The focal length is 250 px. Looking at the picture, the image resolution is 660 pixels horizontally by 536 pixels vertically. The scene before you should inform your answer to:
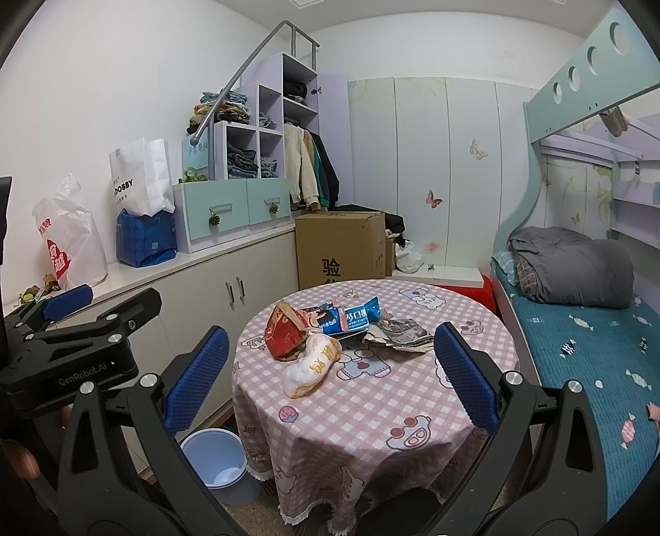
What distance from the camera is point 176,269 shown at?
0.79 m

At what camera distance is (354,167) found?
192.3 cm

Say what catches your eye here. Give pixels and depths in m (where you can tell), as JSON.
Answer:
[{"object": "blue snack bag", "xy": [351, 318], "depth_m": 0.479}, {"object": "light blue bin", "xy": [217, 460]}, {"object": "crumpled white wrapper", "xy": [314, 365], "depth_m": 0.345}, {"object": "pink checked cloth", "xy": [384, 412], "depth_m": 0.290}, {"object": "bunk bed", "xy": [598, 330]}]

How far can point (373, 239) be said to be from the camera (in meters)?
1.31

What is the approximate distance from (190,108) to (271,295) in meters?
1.19

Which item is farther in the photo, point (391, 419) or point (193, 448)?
point (193, 448)

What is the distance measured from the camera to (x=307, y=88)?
5.859 ft

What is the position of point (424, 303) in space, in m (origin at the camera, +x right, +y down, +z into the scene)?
(0.232, 0.123, 0.601)

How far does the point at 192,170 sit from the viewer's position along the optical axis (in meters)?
1.12

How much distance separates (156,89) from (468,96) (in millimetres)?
2039

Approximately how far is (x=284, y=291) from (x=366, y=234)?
0.56 m

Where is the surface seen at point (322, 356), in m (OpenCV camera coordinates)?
(-0.014, 0.155, 0.364)

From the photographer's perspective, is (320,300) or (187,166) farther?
(187,166)

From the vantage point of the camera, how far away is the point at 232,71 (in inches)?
52.54

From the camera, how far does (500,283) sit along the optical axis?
1387 mm

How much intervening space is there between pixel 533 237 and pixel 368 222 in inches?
45.55

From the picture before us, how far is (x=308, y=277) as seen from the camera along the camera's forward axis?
1483 mm

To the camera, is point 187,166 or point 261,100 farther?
point 261,100
